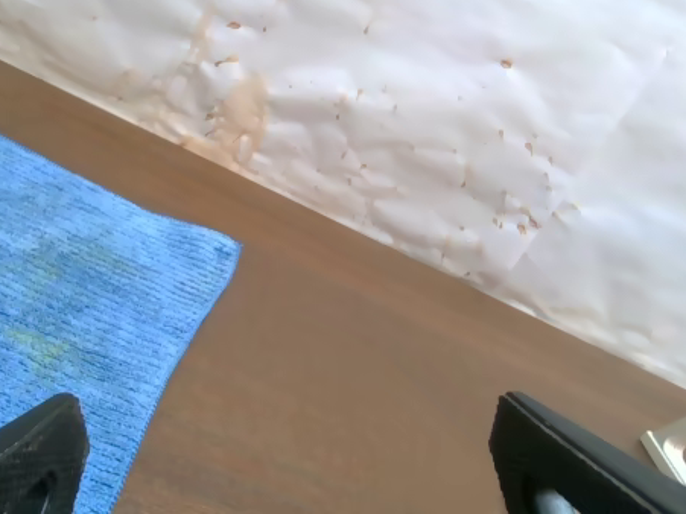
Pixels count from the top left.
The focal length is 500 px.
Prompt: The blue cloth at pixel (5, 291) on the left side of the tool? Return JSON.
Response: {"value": true}

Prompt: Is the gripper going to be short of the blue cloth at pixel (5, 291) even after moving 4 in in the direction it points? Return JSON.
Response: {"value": true}

